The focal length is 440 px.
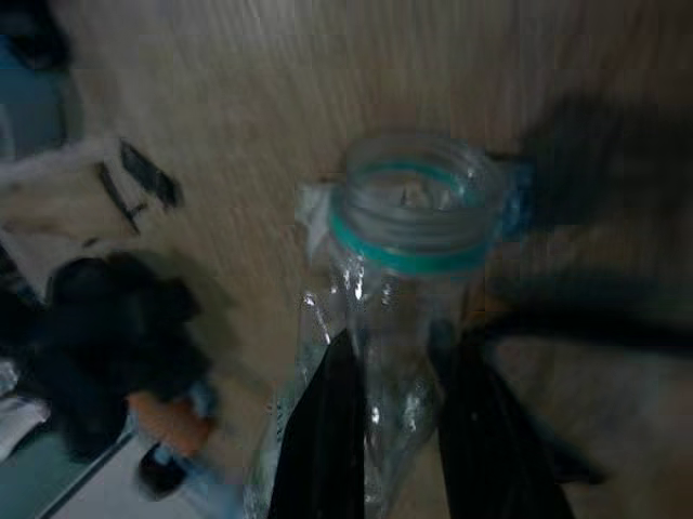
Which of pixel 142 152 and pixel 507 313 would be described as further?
pixel 142 152

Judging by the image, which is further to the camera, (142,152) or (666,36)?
(142,152)

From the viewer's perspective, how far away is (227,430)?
35.5 cm

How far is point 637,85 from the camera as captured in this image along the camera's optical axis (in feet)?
0.268

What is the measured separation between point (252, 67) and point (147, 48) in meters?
0.052

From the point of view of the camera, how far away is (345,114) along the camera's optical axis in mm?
117

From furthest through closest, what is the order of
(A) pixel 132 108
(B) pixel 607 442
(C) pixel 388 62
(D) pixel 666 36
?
(A) pixel 132 108, (B) pixel 607 442, (C) pixel 388 62, (D) pixel 666 36

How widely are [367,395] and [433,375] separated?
14mm

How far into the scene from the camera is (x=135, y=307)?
240mm

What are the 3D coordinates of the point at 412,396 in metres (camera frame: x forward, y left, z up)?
(0.092, -0.013, -0.029)

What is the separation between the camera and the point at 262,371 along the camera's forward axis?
0.835 ft

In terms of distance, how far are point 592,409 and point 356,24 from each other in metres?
0.126

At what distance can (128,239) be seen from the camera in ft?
0.828

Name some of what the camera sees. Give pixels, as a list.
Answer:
- clear crumpled plastic bottle (417, 211)

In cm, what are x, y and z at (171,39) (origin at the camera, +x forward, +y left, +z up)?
(14.1, 5.8, 7.1)

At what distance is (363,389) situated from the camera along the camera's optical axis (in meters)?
0.086

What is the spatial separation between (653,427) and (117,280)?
0.261m

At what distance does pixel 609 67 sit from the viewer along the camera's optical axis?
0.269 ft
